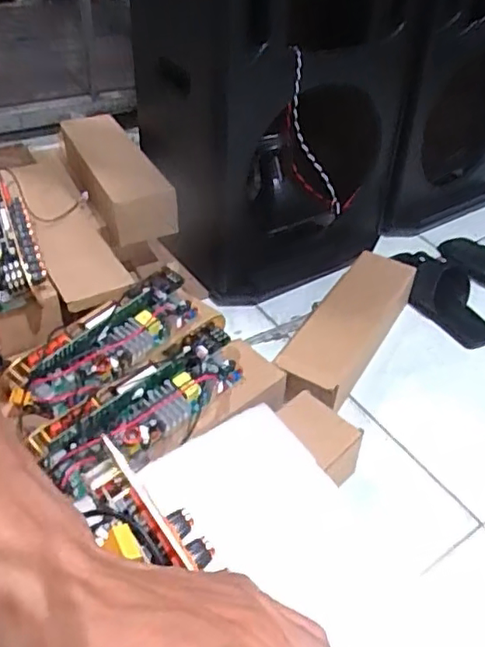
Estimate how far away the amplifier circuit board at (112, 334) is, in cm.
73.4
